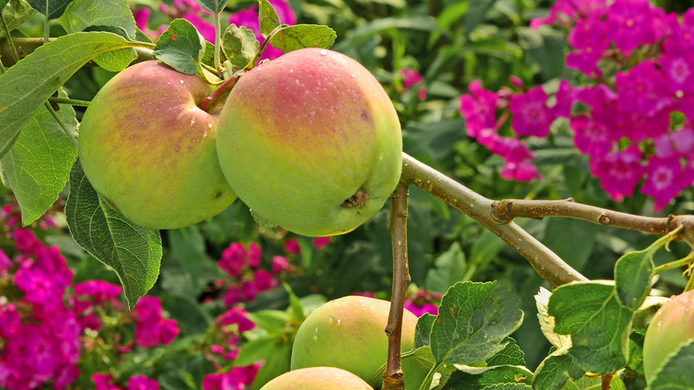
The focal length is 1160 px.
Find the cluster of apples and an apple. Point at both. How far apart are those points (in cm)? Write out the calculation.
Cluster of apples: at (246, 144), depth ≈ 44.2 cm
Apple: at (311, 142), depth ≈ 44.1 cm
Gap in the image plane ≈ 2.5 cm
Depth gap = 44.2 - 44.1 = 0.1 cm
Distance = √(gap in the image plane² + depth gap²) = √(2.5² + 0.1²) = 2.5 cm
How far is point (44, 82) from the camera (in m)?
0.472
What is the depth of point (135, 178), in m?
0.466
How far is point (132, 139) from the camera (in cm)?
46.3
